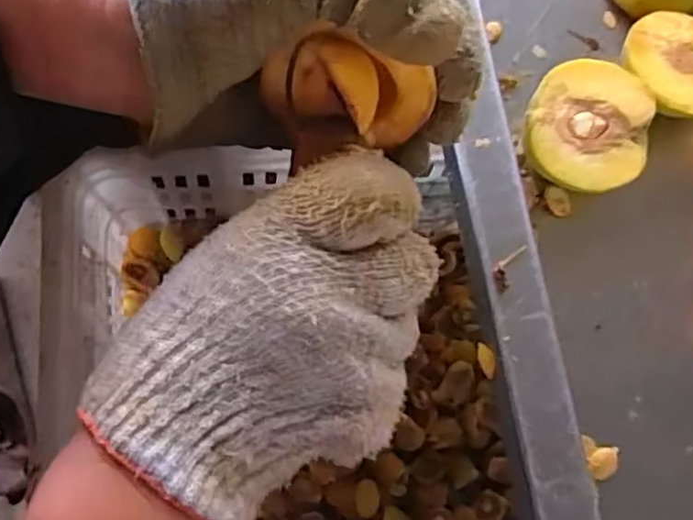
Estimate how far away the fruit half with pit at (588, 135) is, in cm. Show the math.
Edge pixels: (588, 58), (588, 195)
Physical size ≈ 6.9 cm
Size in pixels = 195 - 58 = 137 px
Focal length ≈ 680 px
Depth = focal length * physical size / size in pixels = 680 * 6.9 / 137 = 34.2 cm
